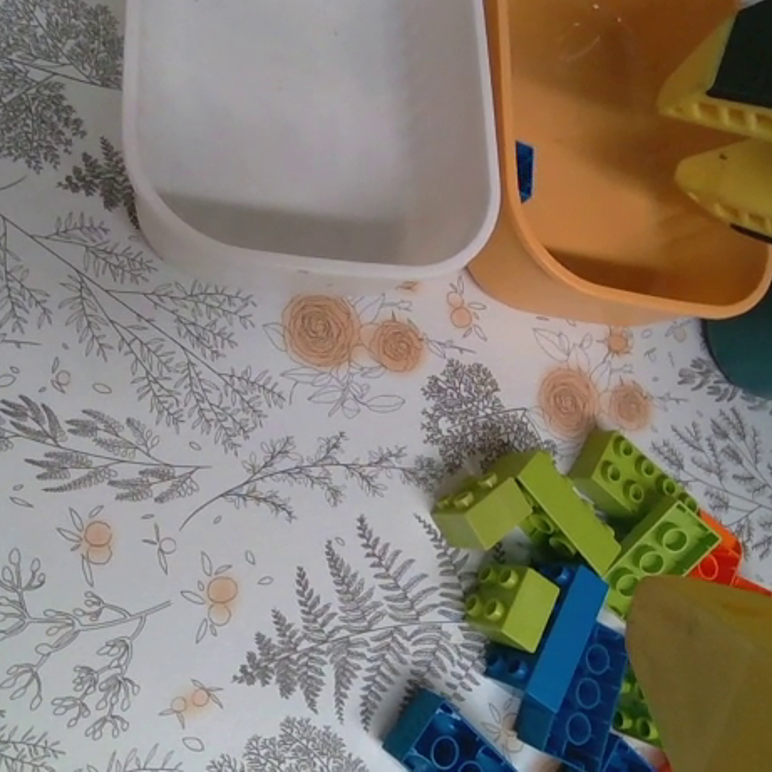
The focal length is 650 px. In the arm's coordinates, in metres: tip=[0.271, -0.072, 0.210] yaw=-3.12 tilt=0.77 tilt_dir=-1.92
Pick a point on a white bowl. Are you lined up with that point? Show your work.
White bowl: pixel (303, 262)
Going straight down, the gripper lands at: (150, 567)
Gap right in the picture ≈ 0.045 m
Gap up in the picture ≈ 0.115 m
Picture right, in the arm's axes = (cos(yaw), sin(yaw)) = (cos(-3.12), sin(-3.12)) = (-1.000, -0.022)
Picture up, in the arm's axes = (-sin(yaw), cos(yaw)) = (0.022, -1.000)
Move = gap right × picture right + gap up × picture up = 0.045 × (-1.000, -0.022) + 0.115 × (0.022, -1.000) = (-0.042, -0.116) m
Goal = tip + move = (0.271, -0.072) + (-0.042, -0.116) = (0.229, -0.188) m
Length of the move = √((-0.042)² + (-0.116)²) = 0.123 m
Lined up (within 0.02 m)? 0.123 ≥ 0.02, so no
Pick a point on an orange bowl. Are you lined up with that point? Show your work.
Orange bowl: pixel (588, 136)
Going straight down, the gripper lands at: (150, 567)
Gap right in the picture ≈ 0.252 m
Gap up in the picture ≈ 0.248 m
Picture right, in the arm's axes = (cos(yaw), sin(yaw)) = (cos(-3.12), sin(-3.12)) = (-1.000, -0.022)
Picture up, in the arm's axes = (-sin(yaw), cos(yaw)) = (0.022, -1.000)
Move = gap right × picture right + gap up × picture up = 0.252 × (-1.000, -0.022) + 0.248 × (0.022, -1.000) = (-0.247, -0.254) m
Goal = tip + move = (0.271, -0.072) + (-0.247, -0.254) = (0.024, -0.326) m
Length of the move = √((-0.247)² + (-0.254)²) = 0.354 m
Lined up (within 0.02 m)? 0.354 ≥ 0.02, so no
